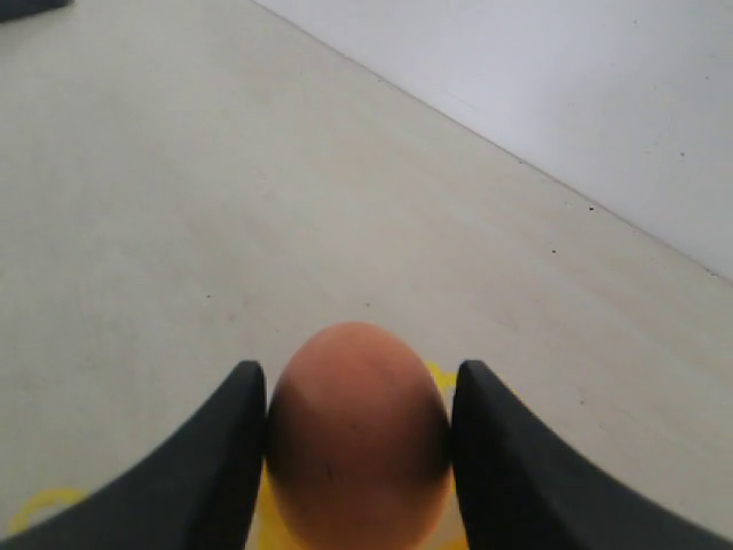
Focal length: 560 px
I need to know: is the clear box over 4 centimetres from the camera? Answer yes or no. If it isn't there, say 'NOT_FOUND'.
NOT_FOUND

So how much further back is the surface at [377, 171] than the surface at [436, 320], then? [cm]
about 10.0 centimetres

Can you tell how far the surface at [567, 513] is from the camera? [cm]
about 6.8 centimetres

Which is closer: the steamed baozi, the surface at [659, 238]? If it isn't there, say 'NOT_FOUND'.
NOT_FOUND

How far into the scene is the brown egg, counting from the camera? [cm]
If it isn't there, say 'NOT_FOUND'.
about 9.5 centimetres

